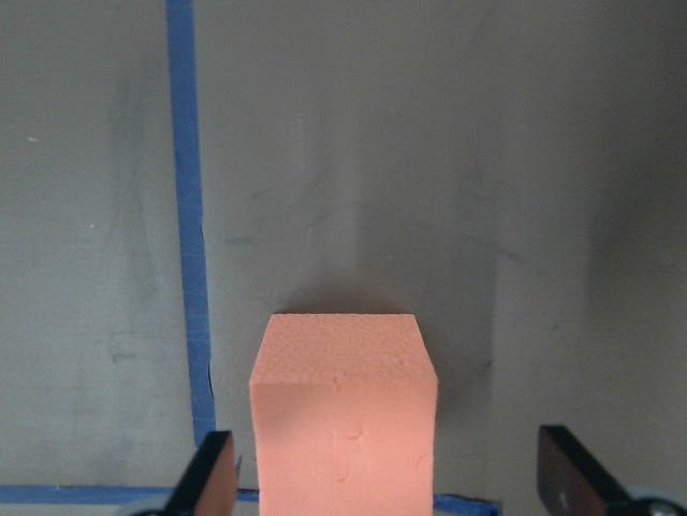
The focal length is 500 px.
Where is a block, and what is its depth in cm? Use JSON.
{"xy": [345, 414], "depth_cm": 15.3}
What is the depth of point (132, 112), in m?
0.19
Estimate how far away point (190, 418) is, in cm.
22.0
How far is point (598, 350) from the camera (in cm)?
21.2
